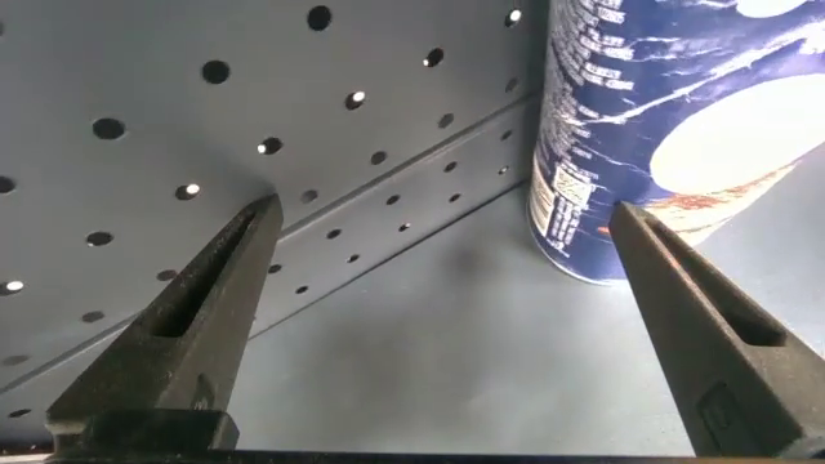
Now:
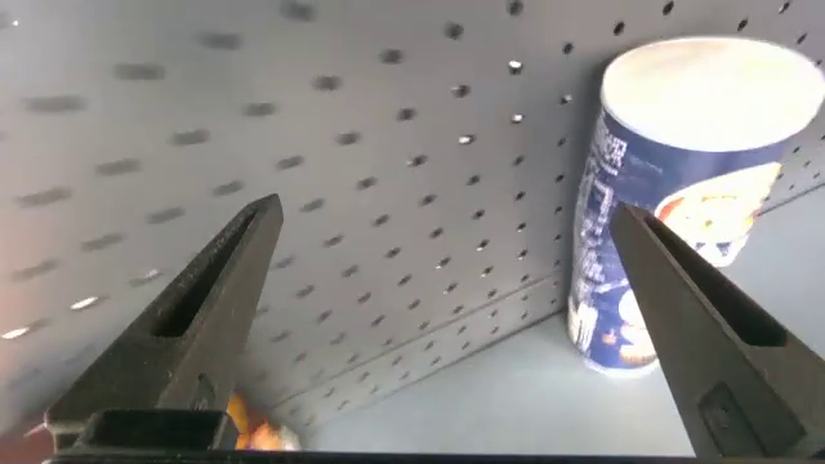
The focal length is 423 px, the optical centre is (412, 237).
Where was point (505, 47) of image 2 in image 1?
out of view
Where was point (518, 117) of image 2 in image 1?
out of view
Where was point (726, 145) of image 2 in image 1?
out of view
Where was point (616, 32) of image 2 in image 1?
out of view
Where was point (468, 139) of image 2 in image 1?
out of view
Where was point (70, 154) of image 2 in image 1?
out of view
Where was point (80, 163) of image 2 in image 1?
out of view
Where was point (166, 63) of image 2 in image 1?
out of view
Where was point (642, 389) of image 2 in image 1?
hidden
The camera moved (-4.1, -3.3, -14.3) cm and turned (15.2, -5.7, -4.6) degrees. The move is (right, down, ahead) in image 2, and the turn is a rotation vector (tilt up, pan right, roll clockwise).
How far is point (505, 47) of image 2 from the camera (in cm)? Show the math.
Same point in image 1: out of view, so can't triangulate
Depth by eye ≈ 16.6 cm
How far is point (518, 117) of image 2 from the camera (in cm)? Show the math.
Same point in image 1: out of view, so can't triangulate
Depth by eye ≈ 19.4 cm
